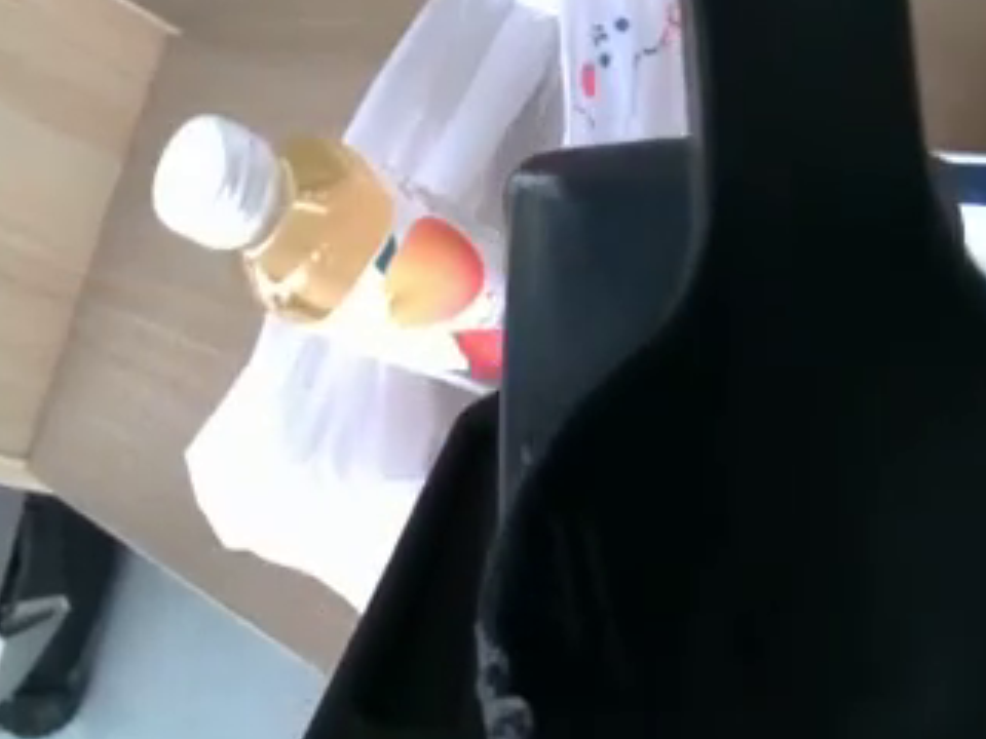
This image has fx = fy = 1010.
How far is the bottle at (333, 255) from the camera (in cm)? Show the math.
True size ≈ 5.8 cm
Endpoints: (301, 321), (375, 173)
Size in pixels = √((375 - 301)² + (321 - 173)²) = 165 px
Distance = focal length · true size / size in pixels = 1010 · 5.8 / 165 = 35.5 cm
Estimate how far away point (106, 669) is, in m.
1.817
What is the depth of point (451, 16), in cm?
47.1
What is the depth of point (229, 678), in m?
1.634
